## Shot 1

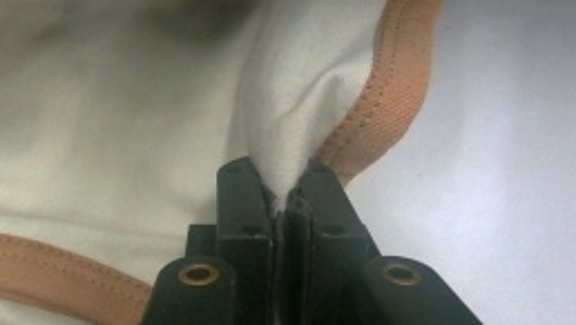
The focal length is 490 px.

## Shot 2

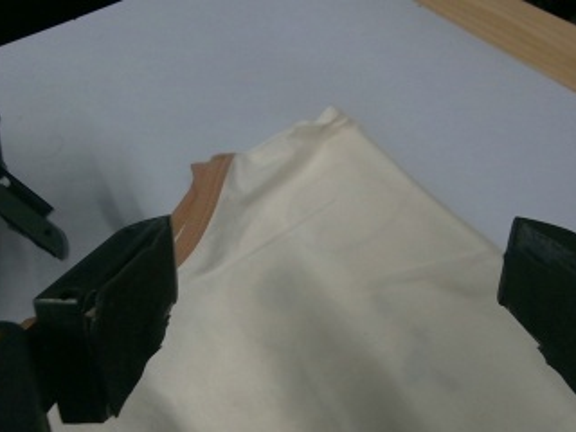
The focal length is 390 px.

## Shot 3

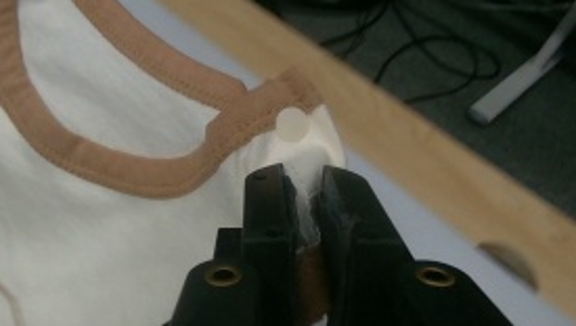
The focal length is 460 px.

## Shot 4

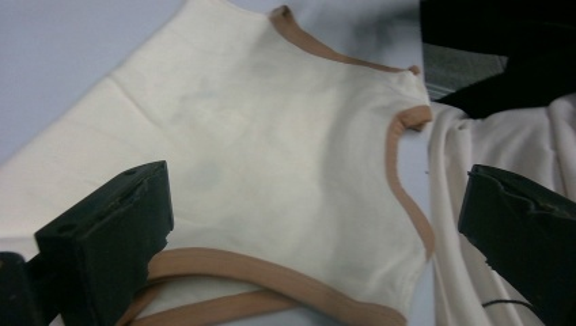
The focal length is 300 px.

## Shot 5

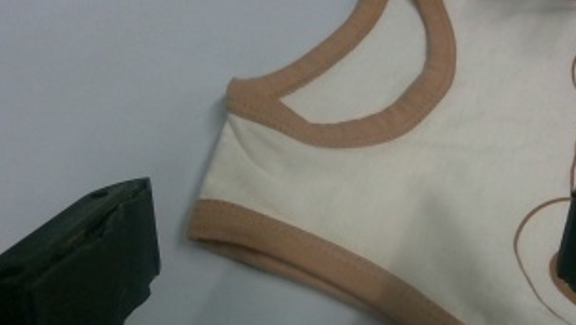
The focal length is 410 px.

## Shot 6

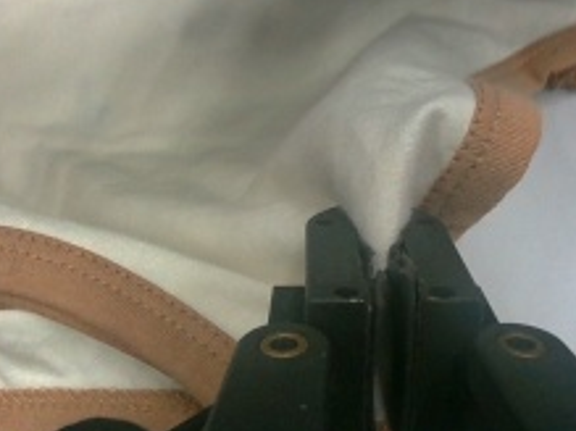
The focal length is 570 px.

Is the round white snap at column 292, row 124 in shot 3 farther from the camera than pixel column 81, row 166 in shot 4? No
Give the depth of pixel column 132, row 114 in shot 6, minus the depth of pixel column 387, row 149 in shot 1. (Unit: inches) 3.2
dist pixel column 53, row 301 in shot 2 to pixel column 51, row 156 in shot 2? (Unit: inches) 9.8
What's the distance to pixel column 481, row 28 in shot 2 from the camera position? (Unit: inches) 13.0
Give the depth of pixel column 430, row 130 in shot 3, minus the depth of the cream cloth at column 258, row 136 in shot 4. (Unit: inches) 8.2
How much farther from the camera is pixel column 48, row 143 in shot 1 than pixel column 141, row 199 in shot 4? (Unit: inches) 1.7
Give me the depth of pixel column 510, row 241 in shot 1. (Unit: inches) 4.5
